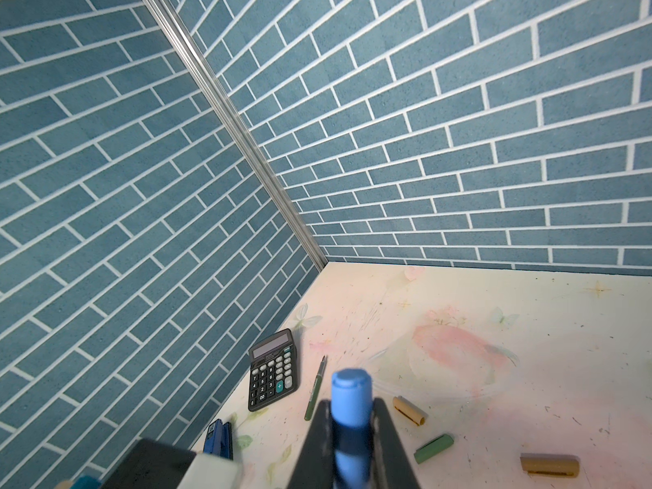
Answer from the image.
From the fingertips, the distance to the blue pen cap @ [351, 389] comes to 20 millimetres.
